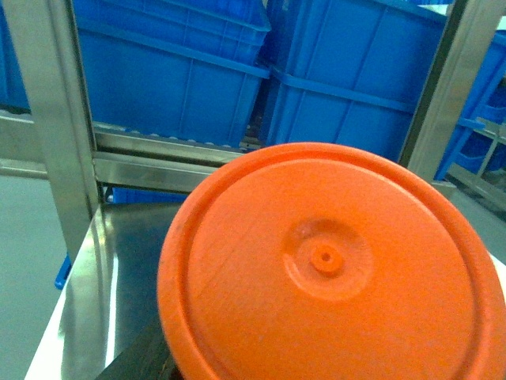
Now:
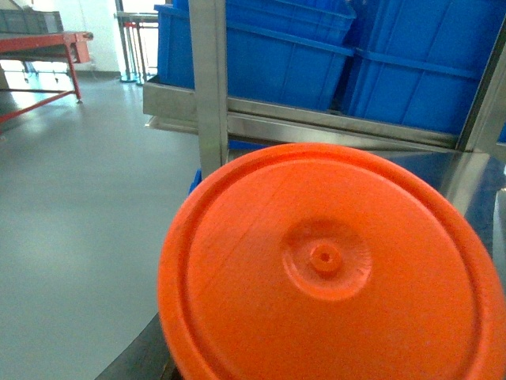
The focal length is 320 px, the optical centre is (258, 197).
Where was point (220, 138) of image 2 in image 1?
[85, 189]
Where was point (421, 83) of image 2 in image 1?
[349, 115]
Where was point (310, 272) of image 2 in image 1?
moved
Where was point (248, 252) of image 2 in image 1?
moved
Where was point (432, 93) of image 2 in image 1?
[362, 127]
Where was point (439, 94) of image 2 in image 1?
[369, 128]
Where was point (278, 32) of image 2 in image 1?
[168, 43]
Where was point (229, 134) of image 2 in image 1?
[100, 183]
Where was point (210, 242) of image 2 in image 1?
moved
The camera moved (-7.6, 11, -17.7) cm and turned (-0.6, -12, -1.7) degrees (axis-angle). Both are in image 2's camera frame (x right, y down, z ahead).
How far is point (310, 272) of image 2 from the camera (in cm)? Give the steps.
In image 1: it moved, so can't triangulate
Depth ~ 7.2 cm
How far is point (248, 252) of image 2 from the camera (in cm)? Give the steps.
In image 1: it moved, so can't triangulate
Depth ~ 7.4 cm
